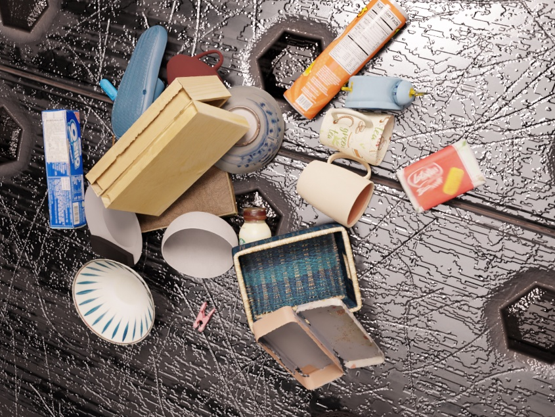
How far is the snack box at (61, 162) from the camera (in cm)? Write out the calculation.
Edges: (60, 109), (67, 228)
True size ~ 23.0 cm
Size in the image = sqrt((67 - 60)**2 + (228 - 109)**2) = 119 px
Focal length ~ 600 px
Distance = focal length * true size / size in the image = 600 * 23.0 / 119 = 116.0 cm
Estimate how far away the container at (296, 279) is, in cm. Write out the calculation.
Edges: (239, 286), (354, 263)
True size ~ 19.5 cm
Size in the image = sqrt((354 - 239)**2 + (286 - 263)**2) = 117 px
Distance = focal length * true size / size in the image = 600 * 19.5 / 117 = 100.0 cm
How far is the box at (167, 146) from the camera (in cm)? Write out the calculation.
Edges: (106, 207), (227, 88)
True size ~ 27.5 cm
Size in the image = sqrt((227 - 106)**2 + (207 - 88)**2) = 170 px
Distance = focal length * true size / size in the image = 600 * 27.5 / 170 = 97.1 cm
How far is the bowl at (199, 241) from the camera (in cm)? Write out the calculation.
Edges: (161, 245), (237, 244)
True size ~ 13.5 cm
Size in the image = sqrt((237 - 161)**2 + (245 - 244)**2) = 76 px
Distance = focal length * true size / size in the image = 600 * 13.5 / 76 = 106.6 cm
